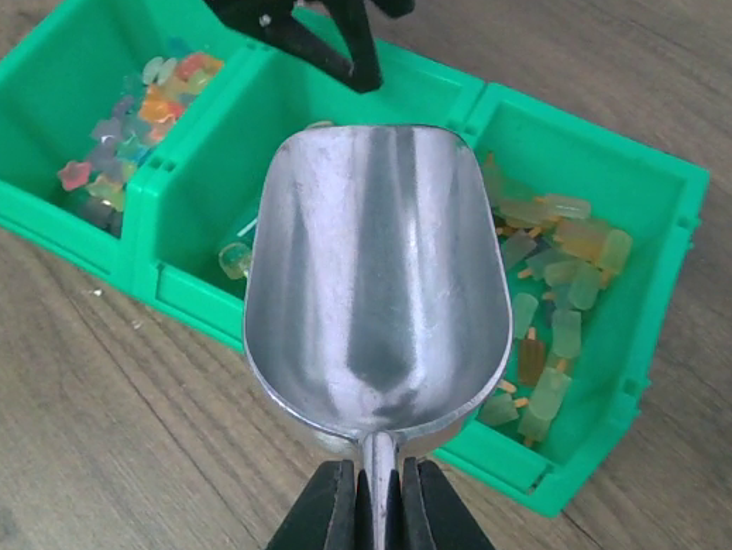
**Depth check: which is nearer the camera, the spot at pixel (439,392) or the spot at pixel (553,474)?**
The spot at pixel (439,392)

**Depth check: which is nearer the camera, the spot at pixel (635,151) or the spot at pixel (43,100)?**
The spot at pixel (635,151)

**Depth check: which is nearer the camera, the spot at pixel (17,286) or the spot at pixel (463,340)?**
The spot at pixel (463,340)

